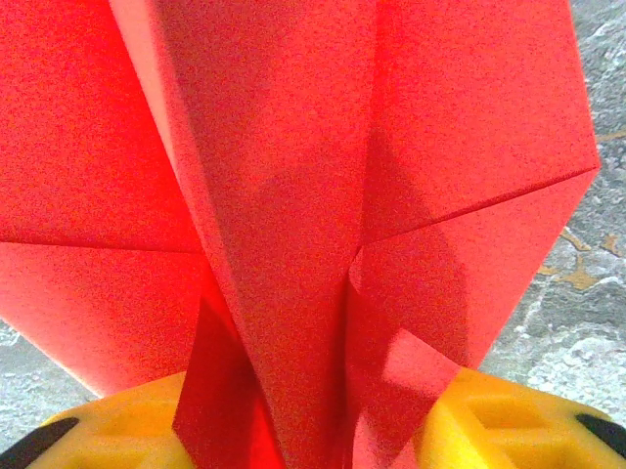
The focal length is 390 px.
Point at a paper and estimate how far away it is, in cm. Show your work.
Position in the image: (383, 161)
Opposite edges: (19, 234), (557, 234)
Apparent size = 557 − 19 = 538 px
Real size ≈ 11.2 cm
Depth = focal length × real size ÷ apparent size = 390 × 11.2 ÷ 538 = 8.1 cm
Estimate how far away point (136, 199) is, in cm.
8.0
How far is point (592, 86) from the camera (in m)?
0.082
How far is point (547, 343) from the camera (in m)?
0.091
